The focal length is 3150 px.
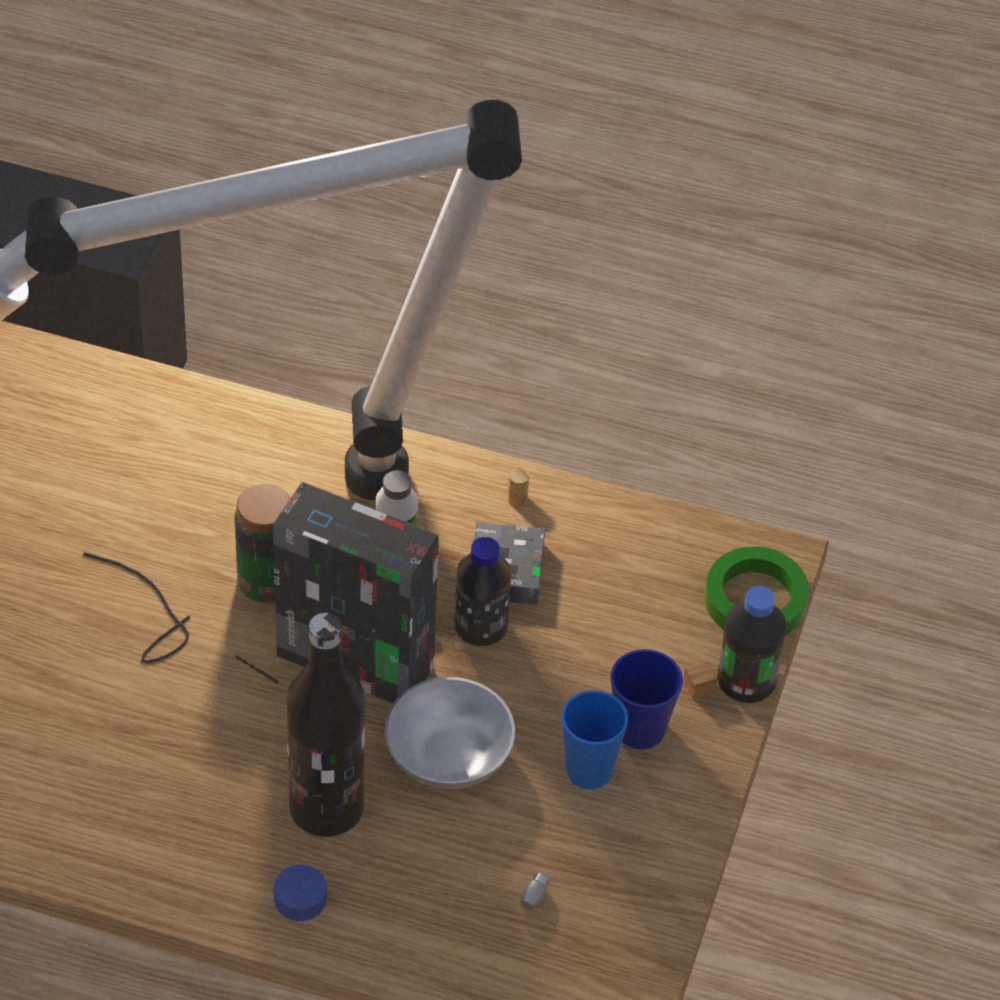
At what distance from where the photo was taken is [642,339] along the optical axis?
15.491 feet

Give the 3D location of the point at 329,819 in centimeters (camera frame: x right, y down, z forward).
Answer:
(-17.1, 32.0, 315.6)

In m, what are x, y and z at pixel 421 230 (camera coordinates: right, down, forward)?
(-0.121, -0.414, 4.849)

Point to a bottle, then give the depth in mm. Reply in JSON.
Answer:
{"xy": [326, 737], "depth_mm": 3047}

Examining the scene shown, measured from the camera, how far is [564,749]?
3.210m

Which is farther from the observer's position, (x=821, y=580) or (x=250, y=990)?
(x=821, y=580)

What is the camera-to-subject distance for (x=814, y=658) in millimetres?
4352

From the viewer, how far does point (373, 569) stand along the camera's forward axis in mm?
3131

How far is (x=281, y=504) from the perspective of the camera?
10.768 feet

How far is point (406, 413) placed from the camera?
4610 millimetres

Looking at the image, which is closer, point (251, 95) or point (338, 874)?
point (338, 874)

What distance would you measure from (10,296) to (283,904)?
2.224ft

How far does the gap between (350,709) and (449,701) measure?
249mm

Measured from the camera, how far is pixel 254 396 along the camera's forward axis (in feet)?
11.658

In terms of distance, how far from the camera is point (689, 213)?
16.060ft

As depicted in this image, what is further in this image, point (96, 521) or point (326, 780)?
point (96, 521)

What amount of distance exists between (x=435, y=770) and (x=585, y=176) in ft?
6.196

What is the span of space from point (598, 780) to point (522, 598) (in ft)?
0.824
